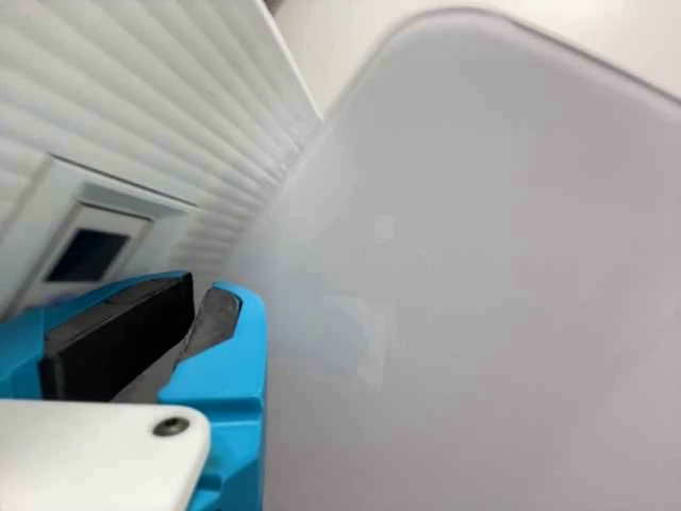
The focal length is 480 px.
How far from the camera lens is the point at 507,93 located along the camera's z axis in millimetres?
199

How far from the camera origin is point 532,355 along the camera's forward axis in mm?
194

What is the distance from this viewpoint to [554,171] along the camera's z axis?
0.635 ft

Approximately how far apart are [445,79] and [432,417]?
0.470 ft

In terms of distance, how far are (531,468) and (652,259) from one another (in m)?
0.095

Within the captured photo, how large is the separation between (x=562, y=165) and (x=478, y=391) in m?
0.097

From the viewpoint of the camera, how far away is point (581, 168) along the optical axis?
192 millimetres

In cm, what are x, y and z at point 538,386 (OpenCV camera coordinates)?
(8.0, 5.3, 19.4)

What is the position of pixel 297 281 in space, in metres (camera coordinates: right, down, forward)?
(-0.019, 0.012, 0.214)

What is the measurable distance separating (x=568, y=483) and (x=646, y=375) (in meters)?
0.052

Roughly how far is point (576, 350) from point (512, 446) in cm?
4.6

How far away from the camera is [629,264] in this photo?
18.7 centimetres

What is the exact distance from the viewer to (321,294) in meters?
0.211

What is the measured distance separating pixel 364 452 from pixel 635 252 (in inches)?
5.37

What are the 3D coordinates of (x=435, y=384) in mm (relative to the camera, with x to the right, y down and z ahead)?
(40, 55, 202)

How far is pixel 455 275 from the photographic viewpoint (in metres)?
0.200

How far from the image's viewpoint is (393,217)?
20.6 cm

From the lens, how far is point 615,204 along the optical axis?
0.618 ft
